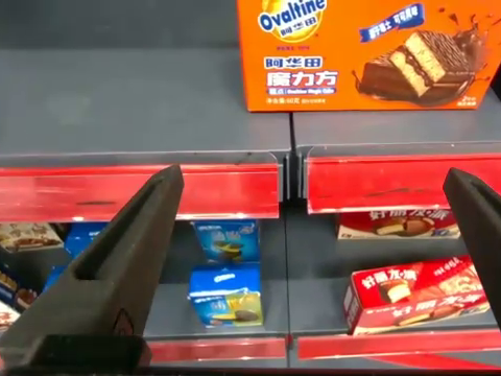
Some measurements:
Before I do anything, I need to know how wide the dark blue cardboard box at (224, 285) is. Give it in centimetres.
roughly 9.5 cm

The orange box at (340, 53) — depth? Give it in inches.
I'd say 8.8 in.

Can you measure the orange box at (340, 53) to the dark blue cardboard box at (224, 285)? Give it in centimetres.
I get 34.9 cm.

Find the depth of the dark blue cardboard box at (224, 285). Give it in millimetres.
Approximately 463 mm.

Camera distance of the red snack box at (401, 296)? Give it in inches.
About 18.4 in.

